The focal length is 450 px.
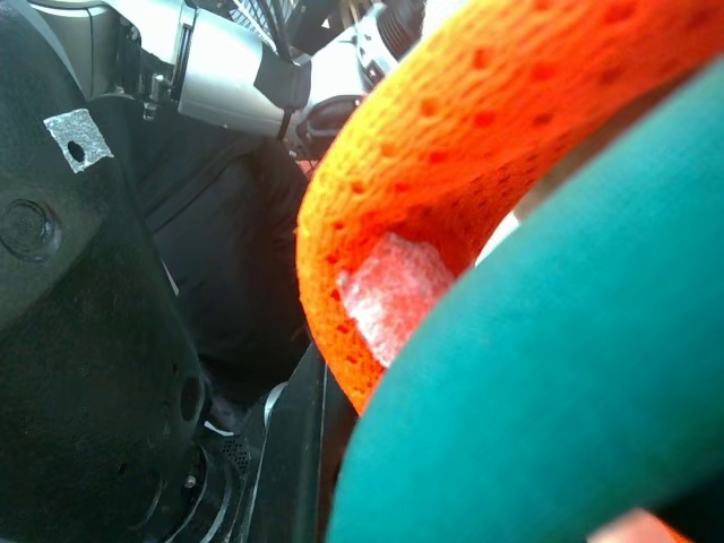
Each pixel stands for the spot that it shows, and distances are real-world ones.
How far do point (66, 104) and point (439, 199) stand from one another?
19.1 cm

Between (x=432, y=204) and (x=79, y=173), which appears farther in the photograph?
(x=79, y=173)

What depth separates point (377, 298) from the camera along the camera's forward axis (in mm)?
62

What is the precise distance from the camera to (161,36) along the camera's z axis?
25.7 cm

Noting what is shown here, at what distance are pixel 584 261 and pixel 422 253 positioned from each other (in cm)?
2.5

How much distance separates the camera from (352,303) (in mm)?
63

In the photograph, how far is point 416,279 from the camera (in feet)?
0.20

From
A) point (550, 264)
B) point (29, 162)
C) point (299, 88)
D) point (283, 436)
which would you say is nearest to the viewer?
point (550, 264)

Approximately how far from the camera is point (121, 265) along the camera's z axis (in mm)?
202

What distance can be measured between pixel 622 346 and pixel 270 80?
29.7 cm

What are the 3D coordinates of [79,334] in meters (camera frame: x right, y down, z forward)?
(-0.112, 0.026, 0.179)

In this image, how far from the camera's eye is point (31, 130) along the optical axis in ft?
0.54

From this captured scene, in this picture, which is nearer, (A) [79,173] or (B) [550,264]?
(B) [550,264]

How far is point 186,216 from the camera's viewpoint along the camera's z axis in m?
0.49

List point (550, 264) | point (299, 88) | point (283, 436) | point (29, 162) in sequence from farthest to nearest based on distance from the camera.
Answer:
point (299, 88)
point (29, 162)
point (283, 436)
point (550, 264)

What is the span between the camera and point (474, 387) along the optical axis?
0.148 ft

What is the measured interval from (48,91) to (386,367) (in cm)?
19.4

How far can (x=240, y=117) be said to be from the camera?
0.30 m

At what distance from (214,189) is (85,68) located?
0.27 metres

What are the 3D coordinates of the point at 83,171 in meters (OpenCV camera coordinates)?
(-0.113, -0.041, 0.183)

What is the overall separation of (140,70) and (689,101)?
294 millimetres

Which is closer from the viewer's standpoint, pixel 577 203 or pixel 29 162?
pixel 577 203

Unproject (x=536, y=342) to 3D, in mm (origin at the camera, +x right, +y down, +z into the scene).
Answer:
(17, 7, 43)
